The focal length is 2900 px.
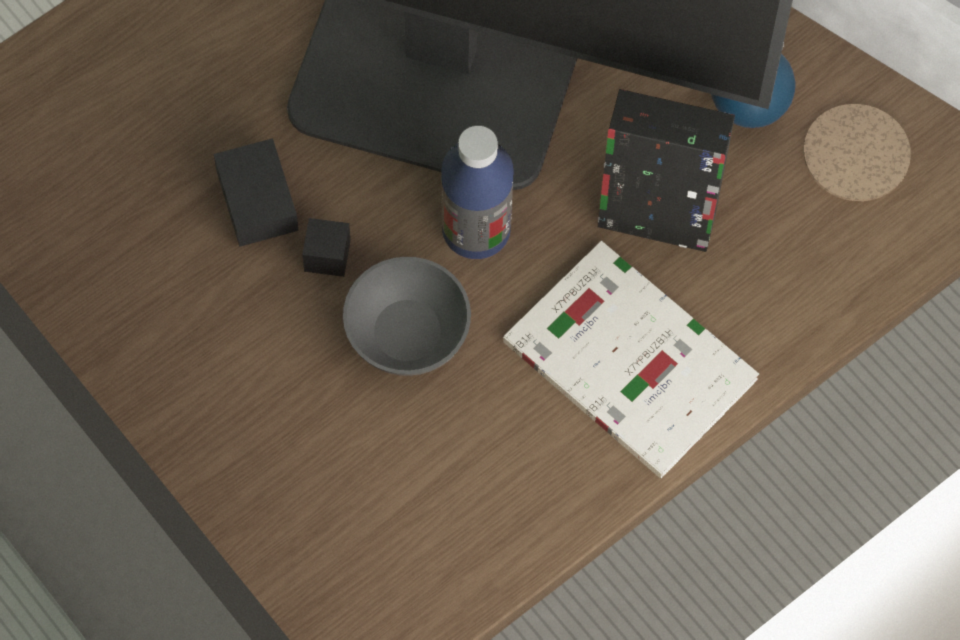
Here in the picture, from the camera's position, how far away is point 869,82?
8.012ft

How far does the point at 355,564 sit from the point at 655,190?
37.9cm

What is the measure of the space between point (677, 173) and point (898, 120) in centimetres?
26.3

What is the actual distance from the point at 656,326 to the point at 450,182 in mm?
210

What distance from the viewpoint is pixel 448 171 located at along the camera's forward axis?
7.464ft

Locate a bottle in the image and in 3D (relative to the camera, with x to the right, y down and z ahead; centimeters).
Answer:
[477,195], at (-0.2, -9.8, 227.1)

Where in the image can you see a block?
(256, 192)

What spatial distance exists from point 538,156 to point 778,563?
72.8 centimetres

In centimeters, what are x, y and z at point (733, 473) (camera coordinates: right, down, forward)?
(26.3, 15.9, 300.1)

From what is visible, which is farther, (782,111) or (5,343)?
(782,111)

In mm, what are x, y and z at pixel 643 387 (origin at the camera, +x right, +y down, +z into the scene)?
(131, 54, 2317)

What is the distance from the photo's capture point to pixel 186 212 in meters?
2.387

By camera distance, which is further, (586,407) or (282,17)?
(282,17)

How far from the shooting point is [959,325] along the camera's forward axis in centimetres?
307.0

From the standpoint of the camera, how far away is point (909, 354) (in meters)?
3.056

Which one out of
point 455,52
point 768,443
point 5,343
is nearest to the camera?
point 5,343

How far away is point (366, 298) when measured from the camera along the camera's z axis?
234.0 cm

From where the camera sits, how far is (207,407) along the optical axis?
2319 mm

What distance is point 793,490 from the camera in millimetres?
2994
